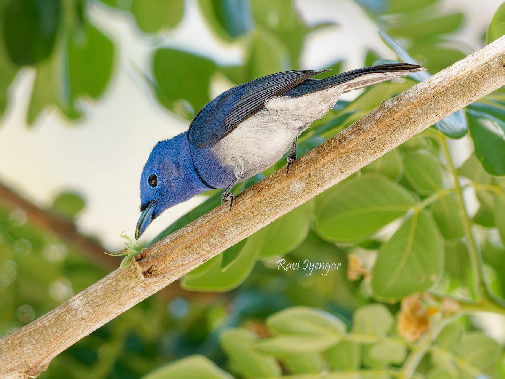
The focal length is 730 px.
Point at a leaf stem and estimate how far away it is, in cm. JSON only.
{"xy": [466, 225], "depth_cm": 36.5}
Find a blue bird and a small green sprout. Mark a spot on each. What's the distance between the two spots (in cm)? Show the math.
Blue bird: pixel (245, 134), depth ~ 35.0 cm
Small green sprout: pixel (127, 251), depth ~ 33.1 cm
Offset in the image plane ~ 7.7 cm
Depth offset = 35.0 - 33.1 = 1.9 cm
Total distance = sqrt(offset in the image plane**2 + depth offset**2) = sqrt(7.7**2 + 1.9**2) = 7.9 cm
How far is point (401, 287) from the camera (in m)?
0.39
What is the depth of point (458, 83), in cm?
29.9
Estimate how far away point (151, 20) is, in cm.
47.1
